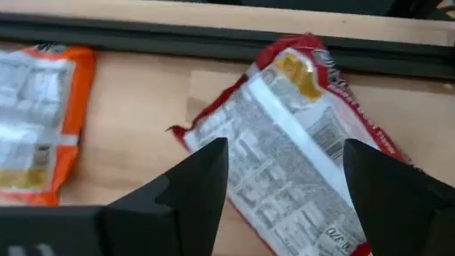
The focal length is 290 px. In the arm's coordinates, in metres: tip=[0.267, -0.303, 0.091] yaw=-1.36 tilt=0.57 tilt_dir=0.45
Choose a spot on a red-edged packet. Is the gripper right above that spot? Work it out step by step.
Red-edged packet: pixel (282, 161)
Going straight down, the gripper lands at: (293, 153)
Gap right in the image ≈ -0.006 m
Gap up in the image ≈ -0.004 m
Image right, in the arm's axes = (cos(yaw), sin(yaw)) = (cos(-1.36), sin(-1.36)) = (0.209, -0.978)
Image up, in the arm's axes = (-sin(yaw), cos(yaw)) = (0.978, 0.209)
Move = gap right × image right + gap up × image up = -0.006 × (0.209, -0.978) + (-0.004) × (0.978, 0.209) = (-0.005, 0.005) m
New position = tip + move = (0.267, -0.303) + (-0.005, 0.005) = (0.262, -0.298) m
Length of the move = √((-0.005)² + 0.005²) = 0.007 m
Lined up (within 0.02 m)? 0.007 < 0.02, so yes
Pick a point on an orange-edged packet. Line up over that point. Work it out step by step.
Orange-edged packet: pixel (22, 121)
Going straight down, the gripper lands at: (293, 153)
Gap right in the image ≈ -0.183 m
Gap up in the image ≈ 0.022 m
Image right, in the arm's axes = (cos(yaw), sin(yaw)) = (cos(-1.36), sin(-1.36)) = (0.209, -0.978)
Image up, in the arm's axes = (-sin(yaw), cos(yaw)) = (0.978, 0.209)
Move = gap right × image right + gap up × image up = -0.183 × (0.209, -0.978) + 0.022 × (0.978, 0.209) = (-0.017, 0.184) m
New position = tip + move = (0.267, -0.303) + (-0.017, 0.184) = (0.250, -0.119) m
Length of the move = √((-0.017)² + 0.184²) = 0.185 m
Lined up before moving (within 0.02 m)? 0.185 ≥ 0.02, so no
